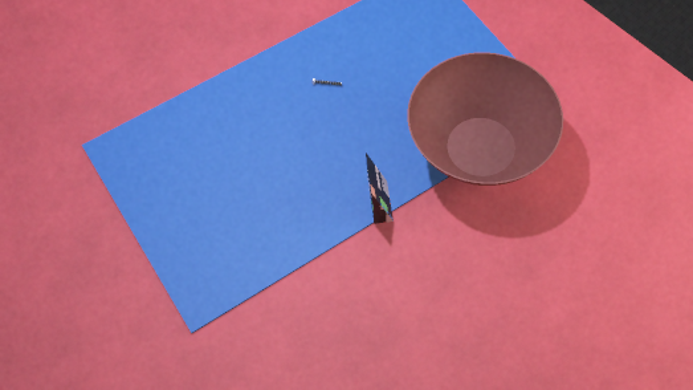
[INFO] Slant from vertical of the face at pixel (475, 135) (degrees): 90
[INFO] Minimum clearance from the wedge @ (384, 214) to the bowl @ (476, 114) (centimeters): 4.6
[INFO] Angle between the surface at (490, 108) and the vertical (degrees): 41
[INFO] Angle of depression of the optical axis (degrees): 62
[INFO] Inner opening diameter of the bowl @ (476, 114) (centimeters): 15.2
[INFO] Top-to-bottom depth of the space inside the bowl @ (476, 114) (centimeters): 6.1
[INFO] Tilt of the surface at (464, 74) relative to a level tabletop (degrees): 59
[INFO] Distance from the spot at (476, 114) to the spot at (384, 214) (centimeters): 15.7
